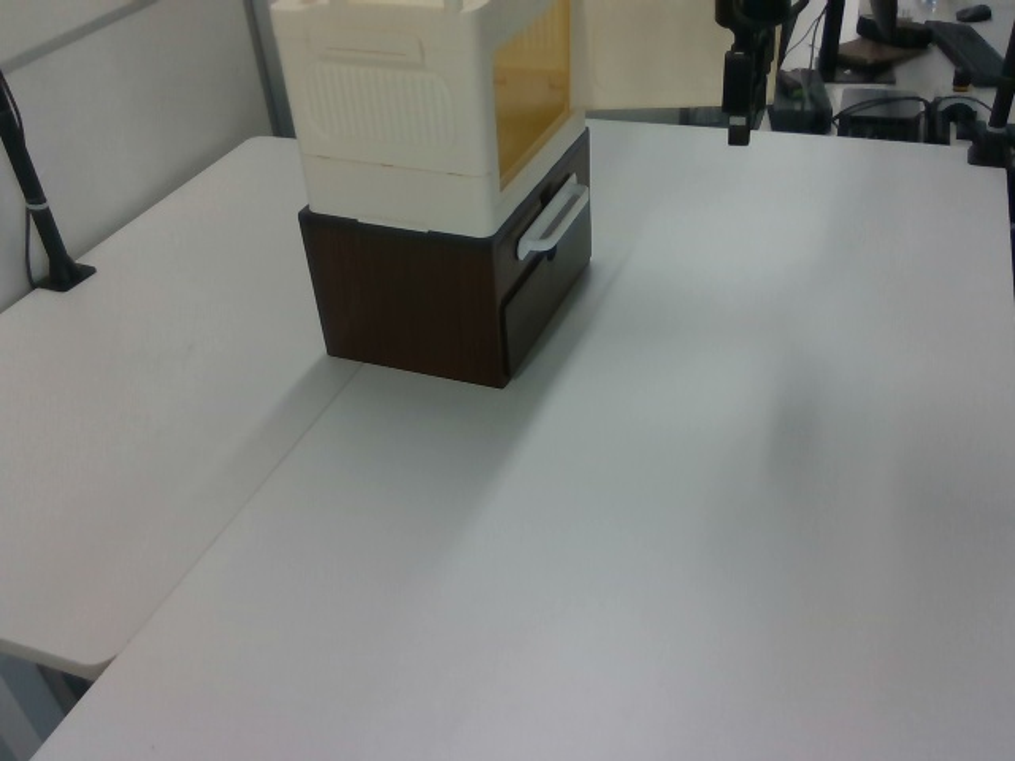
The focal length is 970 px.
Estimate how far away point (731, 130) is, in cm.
100.6
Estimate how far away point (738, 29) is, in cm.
95.9
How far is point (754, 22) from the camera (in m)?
0.950
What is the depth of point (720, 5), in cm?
96.3
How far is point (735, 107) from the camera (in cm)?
97.1
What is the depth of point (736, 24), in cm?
95.7
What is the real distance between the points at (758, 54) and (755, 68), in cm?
1.4
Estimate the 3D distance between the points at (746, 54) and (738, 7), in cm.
4.8
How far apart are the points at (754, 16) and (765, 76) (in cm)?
12.3
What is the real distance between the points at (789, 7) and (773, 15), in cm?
2.4
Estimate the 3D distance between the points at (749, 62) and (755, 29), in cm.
3.8
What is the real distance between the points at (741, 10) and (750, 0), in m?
0.013
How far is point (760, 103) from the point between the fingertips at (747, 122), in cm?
4.4
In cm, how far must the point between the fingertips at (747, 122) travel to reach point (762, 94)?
4.6
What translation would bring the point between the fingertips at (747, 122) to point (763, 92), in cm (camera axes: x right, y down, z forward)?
2.2, -3.8, 1.7
